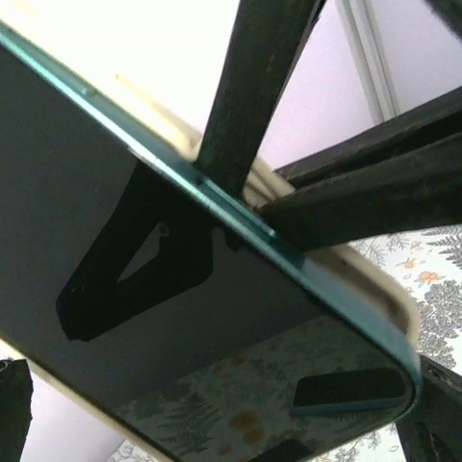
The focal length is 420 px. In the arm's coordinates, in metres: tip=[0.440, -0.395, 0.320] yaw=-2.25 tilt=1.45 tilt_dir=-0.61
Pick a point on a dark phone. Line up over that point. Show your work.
Dark phone: pixel (372, 389)
Where the gripper would land: (209, 380)
Offset right in the picture ≈ 0.033 m
Offset up in the picture ≈ -0.008 m
Picture right, in the arm's axes = (cos(yaw), sin(yaw)) = (cos(-2.25), sin(-2.25)) = (-0.628, -0.778)
Picture up, in the arm's axes = (-sin(yaw), cos(yaw)) = (0.778, -0.628)
Move = offset right * picture right + offset up * picture up = 0.033 * (-0.628, -0.778) + (-0.008) * (0.778, -0.628) = (-0.027, -0.021) m
Goal = tip + move = (0.440, -0.395) + (-0.027, -0.021) = (0.413, -0.416) m
Distance to move = sqrt((-0.027)^2 + (-0.021)^2) = 0.034 m
Lined up before moving (within 0.02 m)? 0.034 >= 0.02, so no
